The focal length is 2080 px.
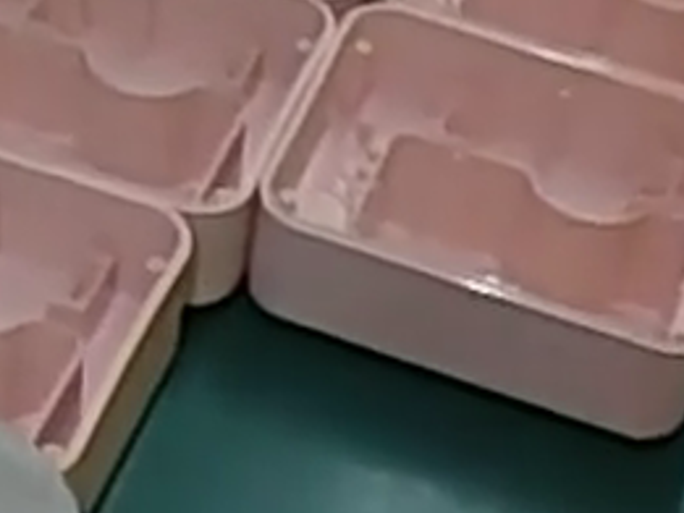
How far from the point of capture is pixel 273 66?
615 mm

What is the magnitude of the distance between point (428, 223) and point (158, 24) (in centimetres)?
10.6

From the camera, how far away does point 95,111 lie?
582mm

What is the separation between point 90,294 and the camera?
0.554 meters

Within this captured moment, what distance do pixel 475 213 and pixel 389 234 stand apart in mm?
26

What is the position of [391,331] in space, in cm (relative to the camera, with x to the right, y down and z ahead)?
(1.3, 2.0, 55.8)

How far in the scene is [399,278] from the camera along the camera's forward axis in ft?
1.788

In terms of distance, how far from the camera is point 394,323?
55.6 centimetres

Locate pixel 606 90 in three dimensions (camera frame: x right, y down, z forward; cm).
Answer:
(7.6, -4.8, 60.0)

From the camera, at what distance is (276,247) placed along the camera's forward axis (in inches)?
21.67

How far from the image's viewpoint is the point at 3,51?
0.579 m

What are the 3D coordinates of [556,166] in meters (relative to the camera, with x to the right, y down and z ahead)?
(0.063, -0.026, 0.612)

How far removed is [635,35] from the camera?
2.045 ft

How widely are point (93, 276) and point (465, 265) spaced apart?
108 mm

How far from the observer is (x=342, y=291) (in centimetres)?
55.4
